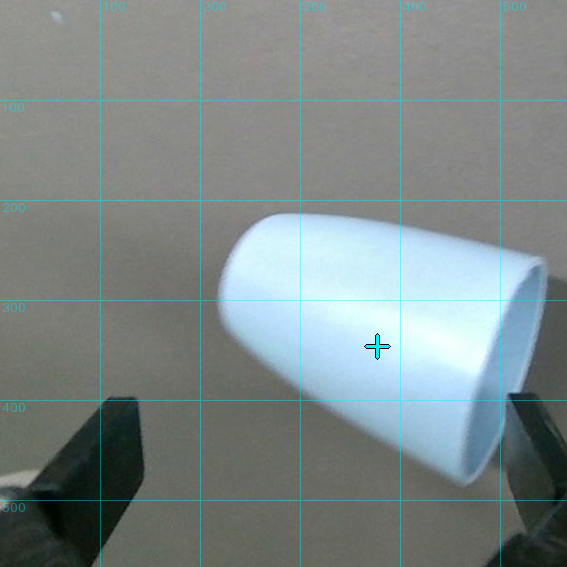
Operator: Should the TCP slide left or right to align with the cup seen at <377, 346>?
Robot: Right.
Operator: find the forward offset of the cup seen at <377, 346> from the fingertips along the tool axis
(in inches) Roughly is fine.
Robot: 1 inch.
